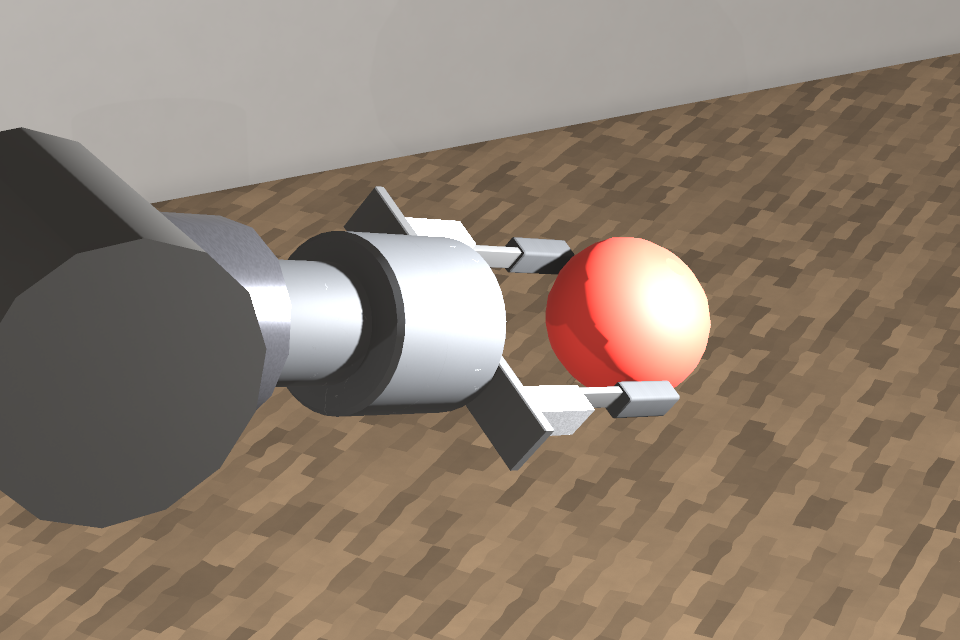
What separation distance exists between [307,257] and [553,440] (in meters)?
1.942

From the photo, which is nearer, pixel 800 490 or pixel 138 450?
pixel 138 450

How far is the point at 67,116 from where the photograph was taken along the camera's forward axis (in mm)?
3284

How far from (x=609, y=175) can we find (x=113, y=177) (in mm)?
2851

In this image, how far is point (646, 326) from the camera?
91.2 cm

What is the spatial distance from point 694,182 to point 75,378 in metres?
2.906

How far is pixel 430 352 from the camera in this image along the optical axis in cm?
79.6

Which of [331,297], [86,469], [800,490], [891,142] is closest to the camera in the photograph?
[86,469]

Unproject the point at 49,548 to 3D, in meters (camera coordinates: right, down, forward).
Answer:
(-0.503, 0.267, 2.499)

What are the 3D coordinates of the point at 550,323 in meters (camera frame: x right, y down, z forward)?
(0.031, 0.002, 0.937)

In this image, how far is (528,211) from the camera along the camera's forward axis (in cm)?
339.5

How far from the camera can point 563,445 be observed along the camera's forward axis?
2.726 metres

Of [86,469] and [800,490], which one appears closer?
[86,469]

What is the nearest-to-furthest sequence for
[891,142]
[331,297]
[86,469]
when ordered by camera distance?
[86,469]
[331,297]
[891,142]

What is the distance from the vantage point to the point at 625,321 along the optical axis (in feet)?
2.989

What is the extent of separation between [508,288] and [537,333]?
0.496ft

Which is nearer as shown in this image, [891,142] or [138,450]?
[138,450]

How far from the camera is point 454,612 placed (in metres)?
2.388

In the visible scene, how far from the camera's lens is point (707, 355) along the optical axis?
9.690ft

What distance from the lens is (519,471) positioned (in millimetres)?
2667

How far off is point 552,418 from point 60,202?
252 mm

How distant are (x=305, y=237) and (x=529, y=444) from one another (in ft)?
8.190

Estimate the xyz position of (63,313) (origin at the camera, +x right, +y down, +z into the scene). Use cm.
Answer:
(-12.4, -0.2, 63.9)
